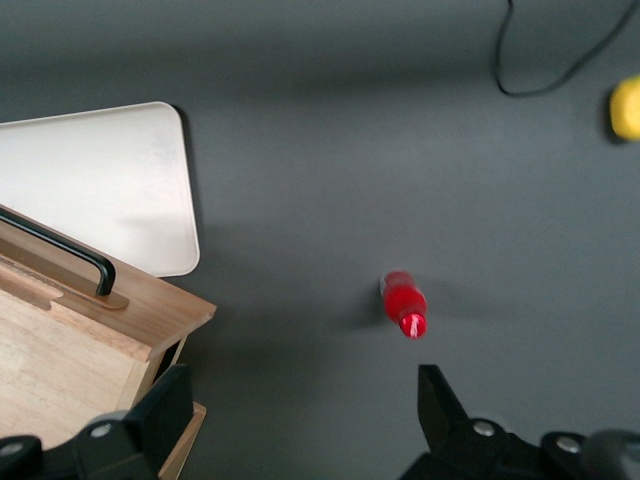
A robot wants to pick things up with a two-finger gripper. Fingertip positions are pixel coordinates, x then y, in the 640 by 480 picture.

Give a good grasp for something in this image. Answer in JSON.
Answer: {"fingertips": [[388, 322], [431, 301]]}

